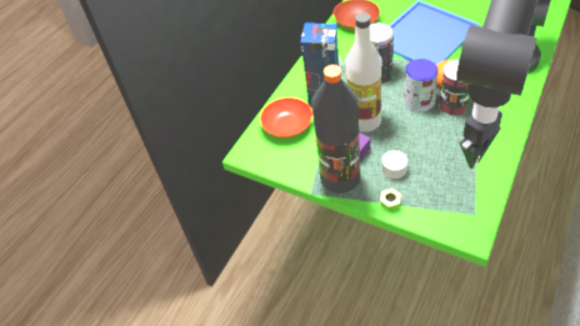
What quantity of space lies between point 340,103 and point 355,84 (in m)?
0.196

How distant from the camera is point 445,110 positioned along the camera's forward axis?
130.7 cm

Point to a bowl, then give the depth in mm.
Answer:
[285,116], 1364 mm

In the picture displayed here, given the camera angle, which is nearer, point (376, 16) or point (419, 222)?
point (419, 222)

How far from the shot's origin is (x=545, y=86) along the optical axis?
2376mm

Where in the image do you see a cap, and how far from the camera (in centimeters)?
[394,164], 120.5 centimeters

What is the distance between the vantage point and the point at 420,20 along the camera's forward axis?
1.538 metres

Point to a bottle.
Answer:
(365, 75)

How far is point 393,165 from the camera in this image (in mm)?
1203

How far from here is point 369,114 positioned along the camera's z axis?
4.152 feet

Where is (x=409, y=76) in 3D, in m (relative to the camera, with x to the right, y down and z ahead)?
(0.269, -0.194, 1.259)

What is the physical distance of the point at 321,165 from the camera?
1.169 m

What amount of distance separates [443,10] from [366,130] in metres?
0.489

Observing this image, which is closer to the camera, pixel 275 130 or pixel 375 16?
pixel 275 130

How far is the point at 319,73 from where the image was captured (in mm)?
1285

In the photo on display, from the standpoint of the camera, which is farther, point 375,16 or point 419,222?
point 375,16

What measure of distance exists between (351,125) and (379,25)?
383 mm

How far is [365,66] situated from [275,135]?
0.271 meters

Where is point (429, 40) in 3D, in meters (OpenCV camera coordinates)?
(0.372, -0.327, 1.482)

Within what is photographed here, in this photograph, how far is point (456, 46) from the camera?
144.1 centimetres
